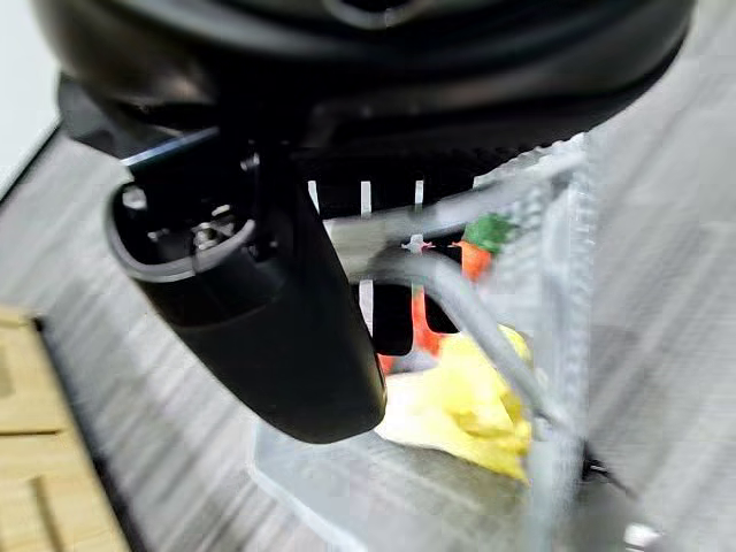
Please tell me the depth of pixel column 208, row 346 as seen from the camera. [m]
Roughly 0.062 m.
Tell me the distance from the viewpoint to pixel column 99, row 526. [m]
I'd estimate 0.696 m.
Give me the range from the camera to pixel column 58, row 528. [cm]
Looks like 63.3 cm.
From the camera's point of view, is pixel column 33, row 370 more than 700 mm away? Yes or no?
yes
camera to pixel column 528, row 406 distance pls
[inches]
That's 5.1 in.
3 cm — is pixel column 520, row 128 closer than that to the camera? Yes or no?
no
